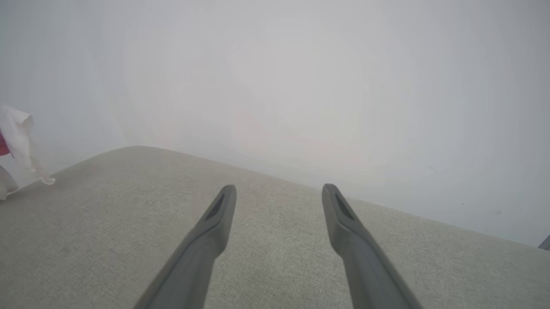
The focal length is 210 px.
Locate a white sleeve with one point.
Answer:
(17,132)

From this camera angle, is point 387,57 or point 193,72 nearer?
point 387,57

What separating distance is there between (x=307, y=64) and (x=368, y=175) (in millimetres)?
268

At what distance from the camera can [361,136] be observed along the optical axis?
1.434 feet

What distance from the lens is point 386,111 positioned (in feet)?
1.307

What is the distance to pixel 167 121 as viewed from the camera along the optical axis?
2.169ft

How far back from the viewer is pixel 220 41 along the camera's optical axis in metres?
0.472

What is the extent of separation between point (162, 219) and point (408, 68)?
45.6cm

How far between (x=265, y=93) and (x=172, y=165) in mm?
253

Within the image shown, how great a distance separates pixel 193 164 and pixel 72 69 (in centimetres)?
67.6

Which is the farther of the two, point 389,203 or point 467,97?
point 389,203

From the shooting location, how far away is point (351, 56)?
383mm

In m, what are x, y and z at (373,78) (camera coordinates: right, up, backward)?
(0.181, 0.138, -0.384)

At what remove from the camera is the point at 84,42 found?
0.673m

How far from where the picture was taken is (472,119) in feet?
1.144

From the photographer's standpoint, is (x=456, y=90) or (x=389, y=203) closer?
(x=456, y=90)

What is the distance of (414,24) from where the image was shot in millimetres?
329

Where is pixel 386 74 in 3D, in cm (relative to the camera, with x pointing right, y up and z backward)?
(20.0, 14.2, -37.3)
